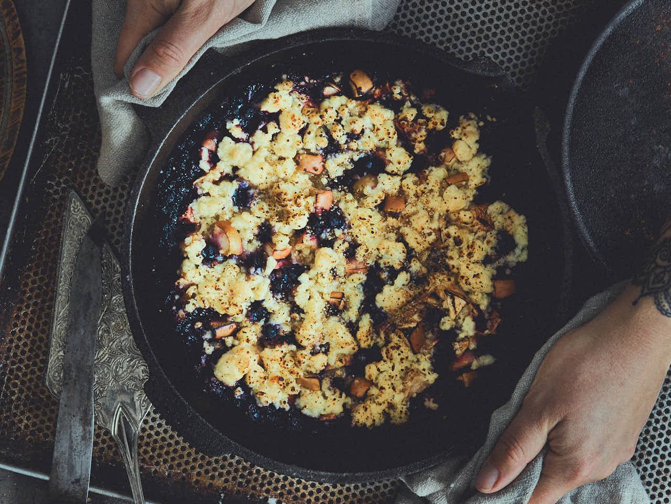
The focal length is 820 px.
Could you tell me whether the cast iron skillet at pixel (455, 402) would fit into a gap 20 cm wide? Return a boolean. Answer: False
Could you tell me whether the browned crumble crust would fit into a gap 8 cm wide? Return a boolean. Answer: False
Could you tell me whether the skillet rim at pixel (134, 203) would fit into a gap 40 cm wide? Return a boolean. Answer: True
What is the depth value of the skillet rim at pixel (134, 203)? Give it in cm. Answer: ~43.9 cm.
